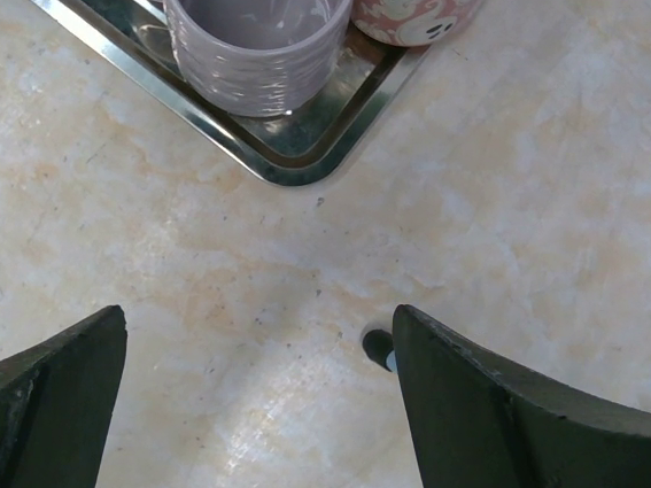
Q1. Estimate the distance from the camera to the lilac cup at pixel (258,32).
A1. 11.9 inches

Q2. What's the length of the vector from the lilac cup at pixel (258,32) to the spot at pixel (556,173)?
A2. 8.2 inches

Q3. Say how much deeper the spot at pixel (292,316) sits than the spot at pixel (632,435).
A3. 9.9 inches

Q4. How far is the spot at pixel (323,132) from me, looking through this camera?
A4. 12.3 inches

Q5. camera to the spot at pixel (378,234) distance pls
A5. 12.5 inches

